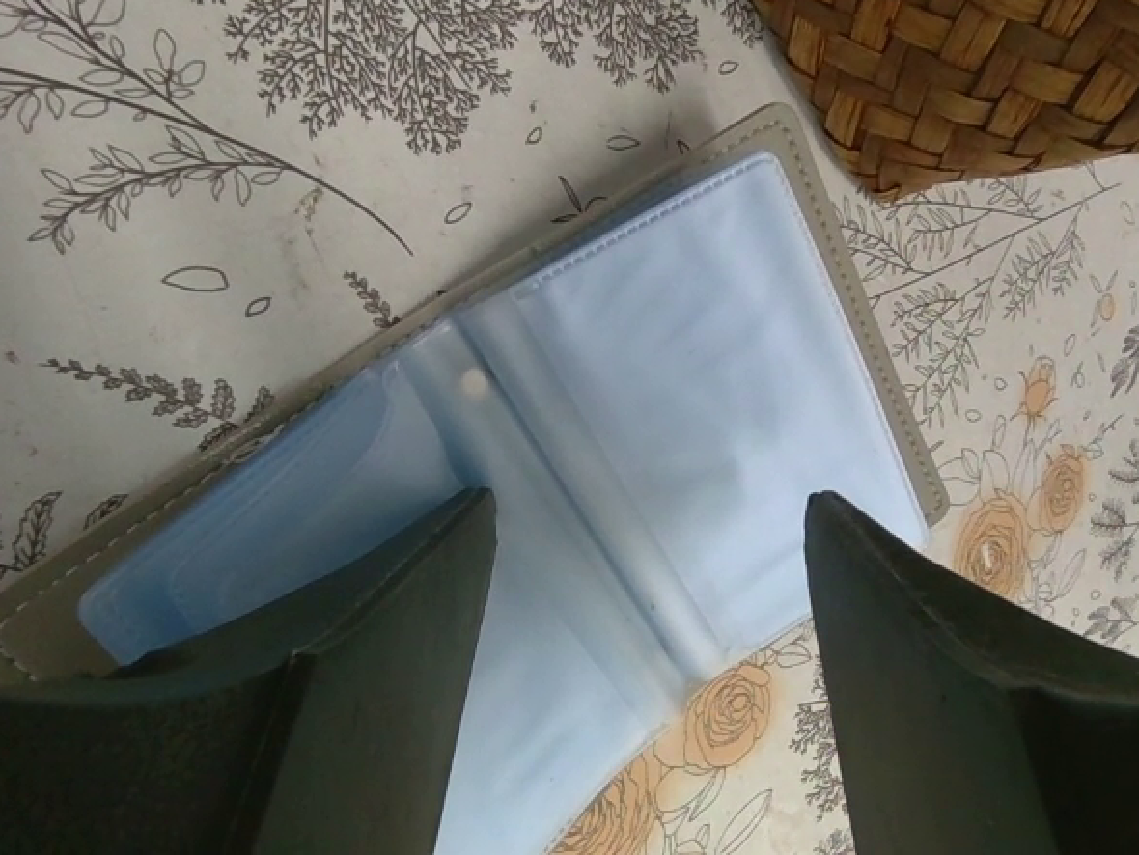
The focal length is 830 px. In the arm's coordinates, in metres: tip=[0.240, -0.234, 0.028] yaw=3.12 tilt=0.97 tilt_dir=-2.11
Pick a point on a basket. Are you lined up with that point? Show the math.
Basket: at (1002, 53)
Spot straight below the gripper: (616, 495)
Gap right in the picture ≈ 0.054 m
Gap up in the picture ≈ 0.081 m
Picture right, in the arm's axes = (cos(yaw), sin(yaw)) = (cos(3.12), sin(3.12)) = (-1.000, 0.022)
Picture up, in the arm's axes = (-sin(yaw), cos(yaw)) = (-0.022, -1.000)
Move = gap right * picture right + gap up * picture up = 0.054 * (-1.000, 0.022) + 0.081 * (-0.022, -1.000) = (-0.056, -0.080) m
Goal = tip + move = (0.240, -0.234) + (-0.056, -0.080) = (0.184, -0.314) m
Length of the move = sqrt((-0.056)^2 + (-0.080)^2) = 0.098 m
Lined up (within 0.02 m)? 0.098 >= 0.02, so no
